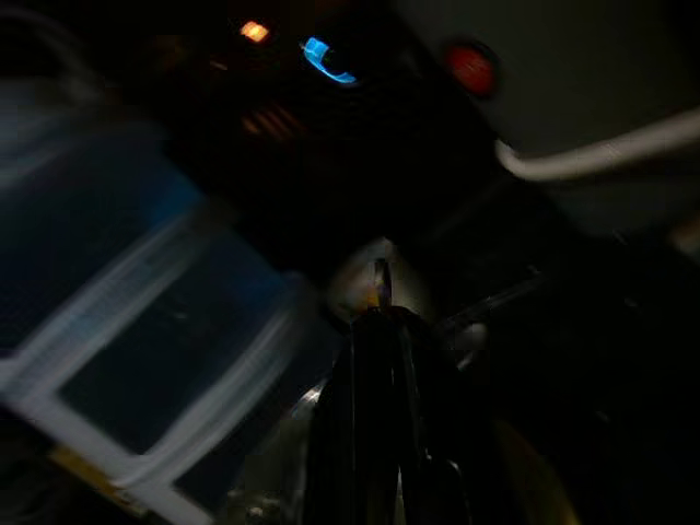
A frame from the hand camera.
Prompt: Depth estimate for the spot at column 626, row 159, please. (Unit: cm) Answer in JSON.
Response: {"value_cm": 26.3}

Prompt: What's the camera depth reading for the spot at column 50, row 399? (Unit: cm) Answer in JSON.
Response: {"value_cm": 29.8}

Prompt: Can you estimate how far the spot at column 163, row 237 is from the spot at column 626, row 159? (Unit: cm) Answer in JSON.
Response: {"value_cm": 31.6}

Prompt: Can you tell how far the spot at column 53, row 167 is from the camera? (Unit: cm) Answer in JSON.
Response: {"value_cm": 33.2}

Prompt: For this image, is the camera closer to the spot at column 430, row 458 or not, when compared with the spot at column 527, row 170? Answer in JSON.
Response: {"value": true}

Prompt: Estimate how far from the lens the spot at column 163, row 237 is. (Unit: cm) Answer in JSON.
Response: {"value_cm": 32.9}

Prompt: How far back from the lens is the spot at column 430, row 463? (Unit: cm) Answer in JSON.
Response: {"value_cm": 6.5}

